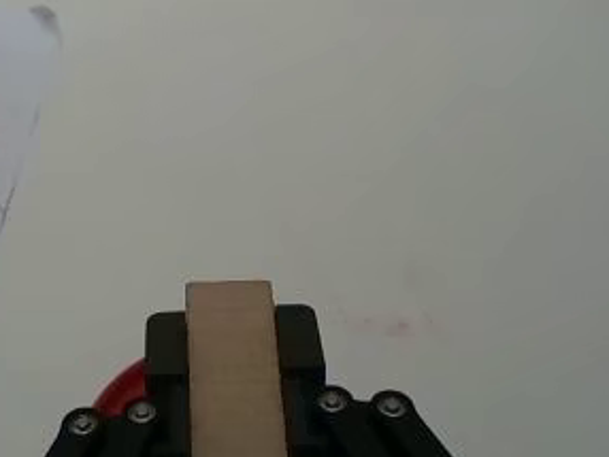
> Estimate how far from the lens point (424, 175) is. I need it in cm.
27.5 centimeters
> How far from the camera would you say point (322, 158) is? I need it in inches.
10.8 inches
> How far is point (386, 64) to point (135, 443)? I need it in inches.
7.8 inches
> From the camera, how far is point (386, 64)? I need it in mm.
305 millimeters
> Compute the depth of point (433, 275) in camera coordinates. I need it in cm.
25.0 centimeters
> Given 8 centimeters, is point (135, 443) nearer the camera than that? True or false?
false
